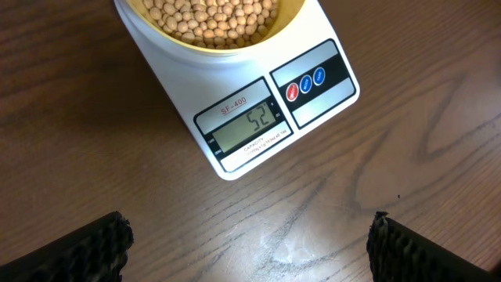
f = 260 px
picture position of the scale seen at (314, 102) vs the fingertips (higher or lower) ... higher
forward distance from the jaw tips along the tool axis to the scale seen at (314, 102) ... 146 millimeters
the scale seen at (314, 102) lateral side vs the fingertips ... right
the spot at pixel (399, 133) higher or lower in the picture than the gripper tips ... higher
